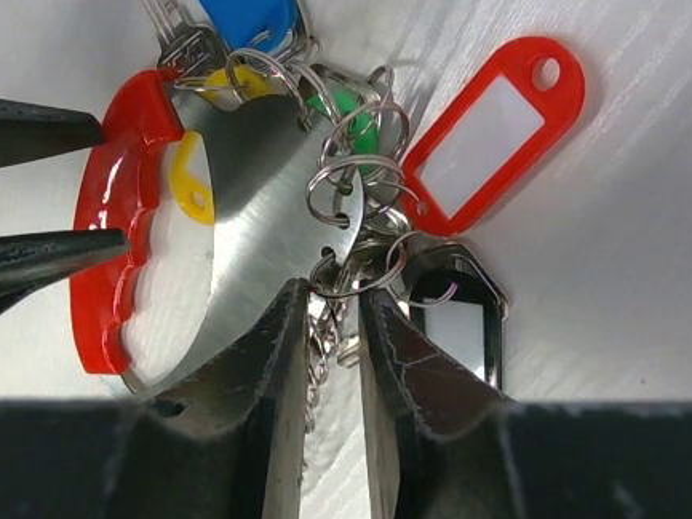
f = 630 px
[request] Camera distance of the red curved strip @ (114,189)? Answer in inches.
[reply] About 7in.
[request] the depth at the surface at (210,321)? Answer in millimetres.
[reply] About 188mm.
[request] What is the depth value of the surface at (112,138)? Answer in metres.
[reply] About 0.17m.
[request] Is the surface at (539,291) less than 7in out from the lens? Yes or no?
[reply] Yes.
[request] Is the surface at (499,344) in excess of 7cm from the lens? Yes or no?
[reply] Yes.
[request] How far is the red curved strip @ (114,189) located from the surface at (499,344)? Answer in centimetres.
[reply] About 11cm.
